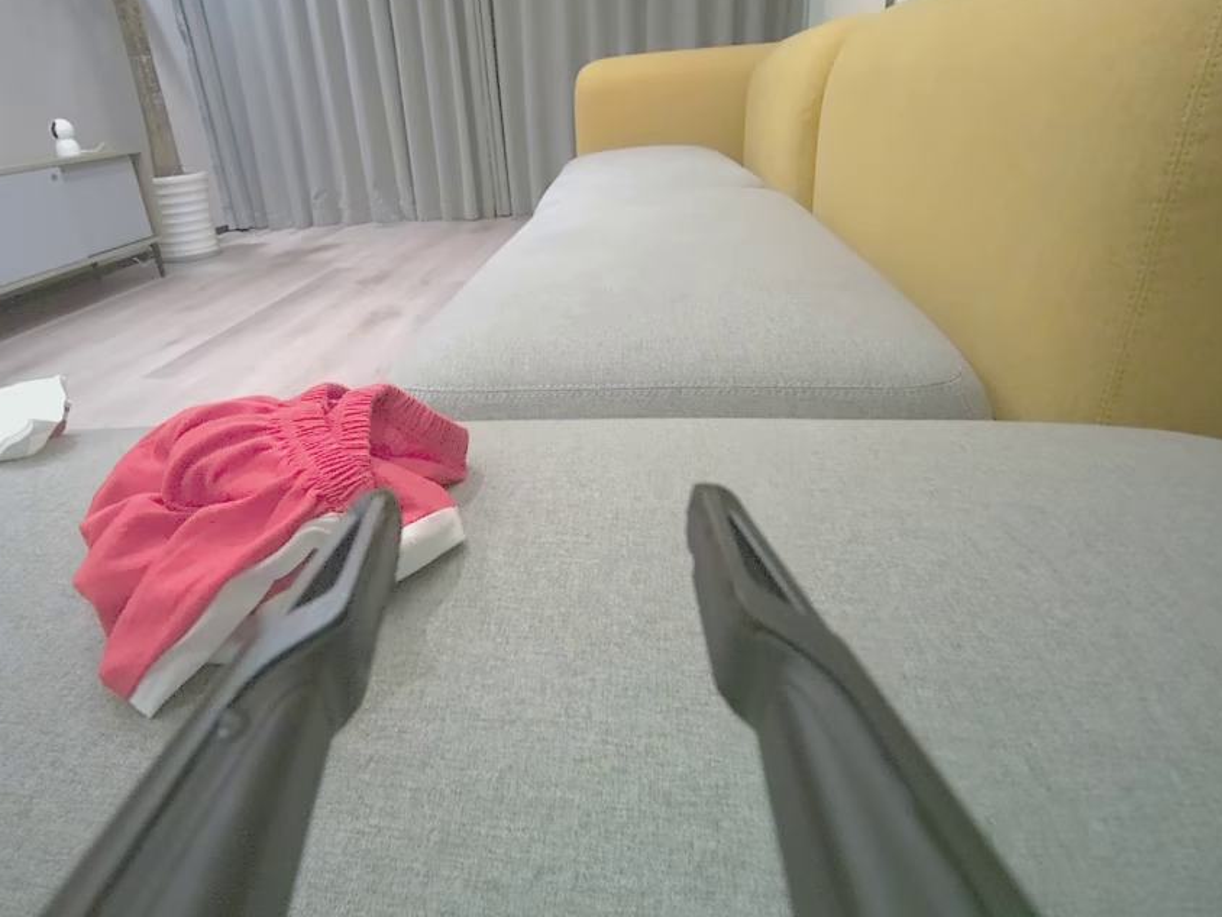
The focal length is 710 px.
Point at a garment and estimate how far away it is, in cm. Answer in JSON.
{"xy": [226, 494], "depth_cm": 26.7}
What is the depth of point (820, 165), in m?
1.433
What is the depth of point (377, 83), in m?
3.519
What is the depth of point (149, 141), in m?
3.092
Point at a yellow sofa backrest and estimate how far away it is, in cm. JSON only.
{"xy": [1134, 173], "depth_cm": 47.9}
